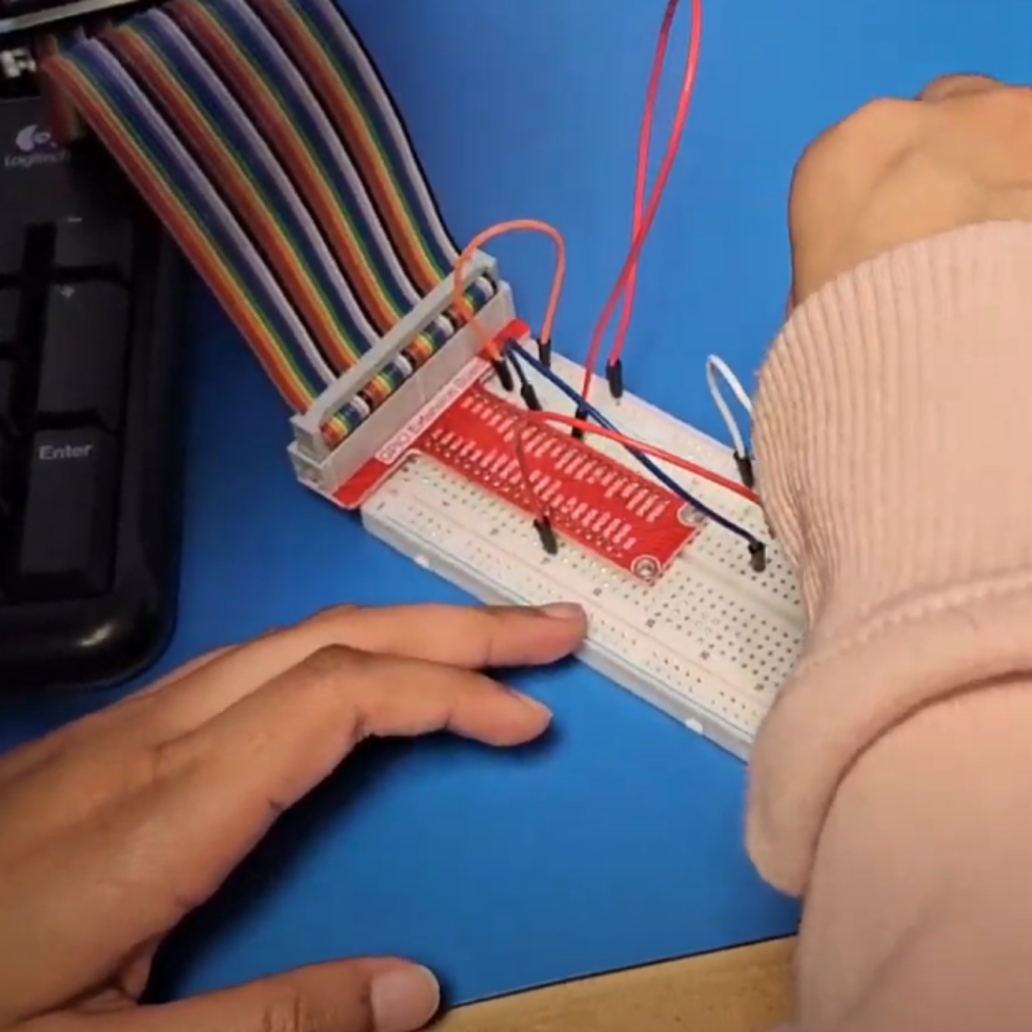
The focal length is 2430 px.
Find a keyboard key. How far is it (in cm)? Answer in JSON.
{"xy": [68, 513], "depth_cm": 48.3}
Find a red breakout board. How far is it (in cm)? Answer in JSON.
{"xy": [553, 470], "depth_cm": 50.6}
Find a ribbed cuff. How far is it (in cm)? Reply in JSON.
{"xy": [1003, 488], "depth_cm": 36.6}
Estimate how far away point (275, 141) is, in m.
0.503
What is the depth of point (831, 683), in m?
0.355
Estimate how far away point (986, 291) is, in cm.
38.4
